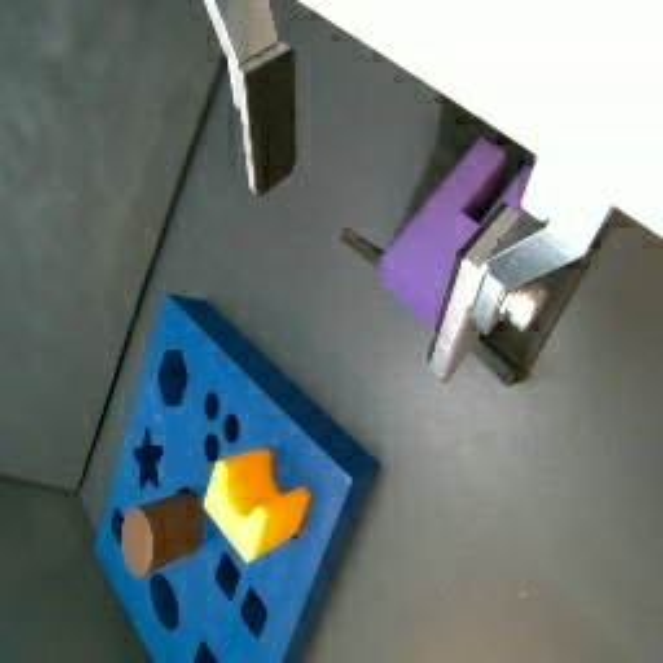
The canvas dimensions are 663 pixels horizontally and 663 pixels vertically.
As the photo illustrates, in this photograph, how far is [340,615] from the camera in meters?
0.333

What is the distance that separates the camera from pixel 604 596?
0.795 feet

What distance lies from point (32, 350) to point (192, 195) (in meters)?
0.236

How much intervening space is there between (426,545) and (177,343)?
0.823 feet

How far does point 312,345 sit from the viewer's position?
35.8cm

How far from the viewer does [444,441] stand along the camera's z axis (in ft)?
0.972

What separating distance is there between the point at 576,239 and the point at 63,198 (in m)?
0.487

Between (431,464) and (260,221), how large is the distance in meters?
0.230

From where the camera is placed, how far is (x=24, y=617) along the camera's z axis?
427 mm

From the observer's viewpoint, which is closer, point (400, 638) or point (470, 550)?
point (470, 550)

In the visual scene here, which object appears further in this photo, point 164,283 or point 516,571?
point 164,283

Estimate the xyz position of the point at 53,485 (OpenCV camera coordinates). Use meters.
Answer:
(-0.353, 0.148, 0.524)

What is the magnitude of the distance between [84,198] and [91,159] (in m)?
0.033

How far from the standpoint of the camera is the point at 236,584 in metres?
0.345

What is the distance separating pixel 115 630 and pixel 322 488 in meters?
0.329

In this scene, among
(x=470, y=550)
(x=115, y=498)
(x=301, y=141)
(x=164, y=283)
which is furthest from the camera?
(x=164, y=283)

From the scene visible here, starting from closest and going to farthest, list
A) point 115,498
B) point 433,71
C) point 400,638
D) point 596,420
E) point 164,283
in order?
point 433,71 < point 596,420 < point 400,638 < point 115,498 < point 164,283

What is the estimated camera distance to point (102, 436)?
51.6cm

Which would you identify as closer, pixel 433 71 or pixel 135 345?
pixel 433 71

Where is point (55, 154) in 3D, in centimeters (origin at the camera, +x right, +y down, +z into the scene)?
(-27.8, -14.0, 41.6)

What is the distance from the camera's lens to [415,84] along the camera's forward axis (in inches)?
12.56

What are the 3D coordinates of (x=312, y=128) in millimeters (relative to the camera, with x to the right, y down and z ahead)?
(-11, -141, 368)

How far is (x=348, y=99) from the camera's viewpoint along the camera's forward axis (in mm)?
350
